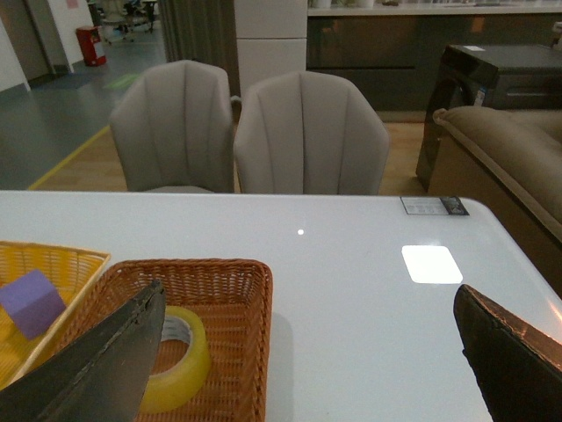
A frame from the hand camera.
Operator: How far back is the surface at (x=491, y=314) relative to the surface at (x=42, y=388), as seen by the camera?
Robot: 0.022 m.
Operator: Depth reading at the surface at (x=470, y=258)?
Robot: 0.665 m.
Operator: Tell me which of the surface at (x=149, y=367) and the surface at (x=277, y=254) is more distant from the lens.
Robot: The surface at (x=277, y=254).
Operator: Order the surface at (x=458, y=216) and the surface at (x=322, y=355) by distance to the camera: which is closest?
Robot: The surface at (x=322, y=355).
Operator: How far are the surface at (x=149, y=367) and the surface at (x=470, y=258) from each other?
Robot: 0.700 m.
Operator: In three-dimensional space, how far apart are the surface at (x=42, y=388) and the surface at (x=458, y=216)?
Robot: 0.849 m.
